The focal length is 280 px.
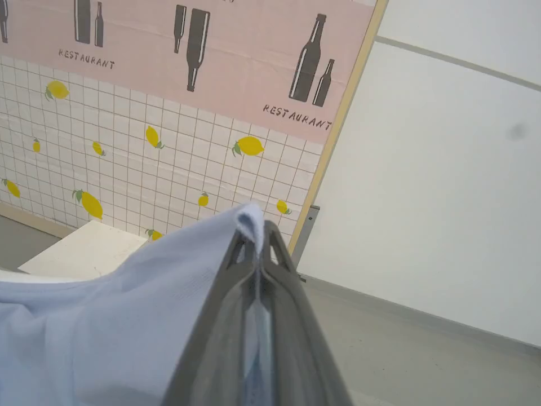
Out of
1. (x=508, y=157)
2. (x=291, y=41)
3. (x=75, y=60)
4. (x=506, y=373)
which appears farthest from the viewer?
(x=506, y=373)

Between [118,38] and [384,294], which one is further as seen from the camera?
[384,294]

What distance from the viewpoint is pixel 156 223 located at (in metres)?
0.883

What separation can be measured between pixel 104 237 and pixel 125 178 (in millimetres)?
214

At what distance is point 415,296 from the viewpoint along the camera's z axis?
1058 millimetres

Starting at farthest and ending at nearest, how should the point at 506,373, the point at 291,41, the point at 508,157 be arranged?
the point at 506,373 → the point at 508,157 → the point at 291,41

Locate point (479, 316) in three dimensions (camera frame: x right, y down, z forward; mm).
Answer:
(759, 414, 1054)

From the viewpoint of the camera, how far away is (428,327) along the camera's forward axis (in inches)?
43.44

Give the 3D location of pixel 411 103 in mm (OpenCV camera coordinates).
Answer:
(395, -279, 807)

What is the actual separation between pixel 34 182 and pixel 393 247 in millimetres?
1267

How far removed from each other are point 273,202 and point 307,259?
36.6 cm

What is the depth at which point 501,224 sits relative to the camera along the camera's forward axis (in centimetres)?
90.8

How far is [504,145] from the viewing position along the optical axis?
818 millimetres

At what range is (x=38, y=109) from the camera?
77.7 centimetres

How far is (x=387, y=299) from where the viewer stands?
1081mm

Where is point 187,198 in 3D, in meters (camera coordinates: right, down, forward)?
(-0.250, -0.012, 0.829)

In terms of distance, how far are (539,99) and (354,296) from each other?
819mm

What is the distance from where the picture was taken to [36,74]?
2.401 ft

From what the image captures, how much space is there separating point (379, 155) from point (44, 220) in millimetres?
1189

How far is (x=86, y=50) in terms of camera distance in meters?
0.688

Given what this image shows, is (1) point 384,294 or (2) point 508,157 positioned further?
(1) point 384,294

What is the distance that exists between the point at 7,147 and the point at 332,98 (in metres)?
1.047

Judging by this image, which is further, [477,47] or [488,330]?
[488,330]
